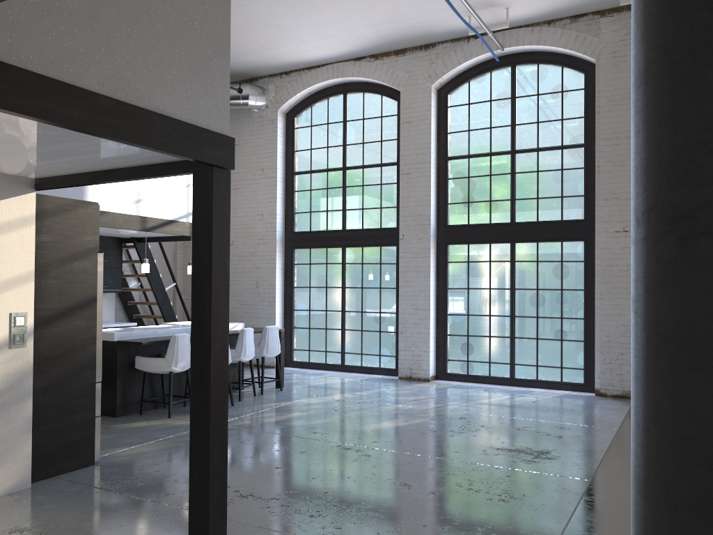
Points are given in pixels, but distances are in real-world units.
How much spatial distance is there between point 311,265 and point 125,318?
11.4 ft

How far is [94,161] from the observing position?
3.95 metres

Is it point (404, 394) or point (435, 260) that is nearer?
point (404, 394)

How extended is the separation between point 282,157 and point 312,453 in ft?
23.4

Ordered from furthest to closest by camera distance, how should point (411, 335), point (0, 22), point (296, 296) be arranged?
point (296, 296) → point (411, 335) → point (0, 22)

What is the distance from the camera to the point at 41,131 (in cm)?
317

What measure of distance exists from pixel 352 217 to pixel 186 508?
289 inches

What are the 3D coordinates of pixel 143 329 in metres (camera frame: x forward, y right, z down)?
(7.58, -2.61, 0.64)

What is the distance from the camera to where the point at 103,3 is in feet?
9.63

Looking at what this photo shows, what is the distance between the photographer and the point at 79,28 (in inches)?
111

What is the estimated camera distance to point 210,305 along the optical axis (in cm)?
358

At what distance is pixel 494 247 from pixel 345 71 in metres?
4.01

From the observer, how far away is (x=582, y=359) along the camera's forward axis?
9033 mm

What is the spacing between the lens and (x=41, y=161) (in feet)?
13.0

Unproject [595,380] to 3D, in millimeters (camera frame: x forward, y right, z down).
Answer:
(8637, 3346, 1449)

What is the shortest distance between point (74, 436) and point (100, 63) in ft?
10.7

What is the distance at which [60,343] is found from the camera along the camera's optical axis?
4864mm

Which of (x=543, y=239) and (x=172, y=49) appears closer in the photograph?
(x=172, y=49)

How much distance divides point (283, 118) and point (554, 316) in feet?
19.8

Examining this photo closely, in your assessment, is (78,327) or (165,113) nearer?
(165,113)

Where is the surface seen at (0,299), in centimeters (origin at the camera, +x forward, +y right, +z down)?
(436, -252, 16)

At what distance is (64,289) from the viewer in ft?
16.0

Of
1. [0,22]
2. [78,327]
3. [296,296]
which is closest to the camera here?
[0,22]
